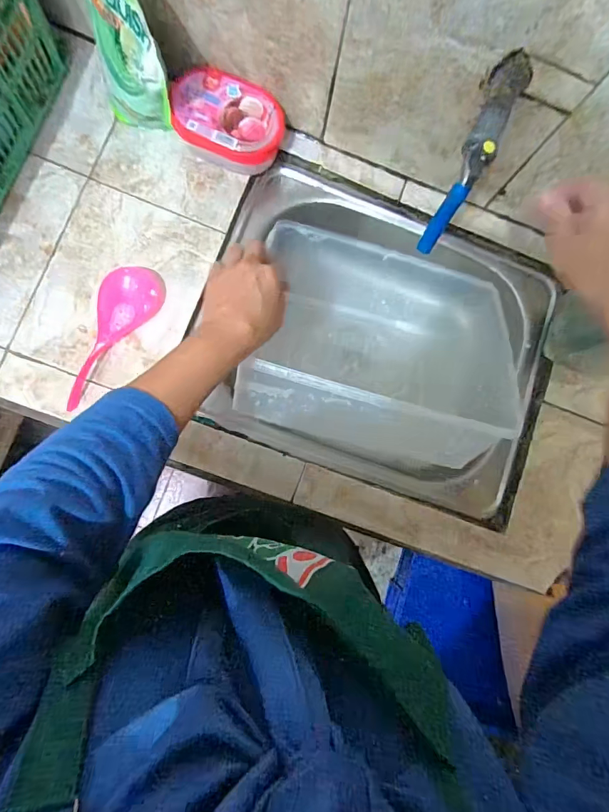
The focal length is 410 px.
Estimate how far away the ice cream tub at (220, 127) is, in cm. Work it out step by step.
Endpoints: (169, 93), (282, 142)
Actual size ~ 16.5 cm
Size in the image = sqrt((282 - 169)**2 + (142 - 93)**2) = 123 px
Depth = focal length * actual size / size in the image = 410 * 16.5 / 123 = 55.0 cm
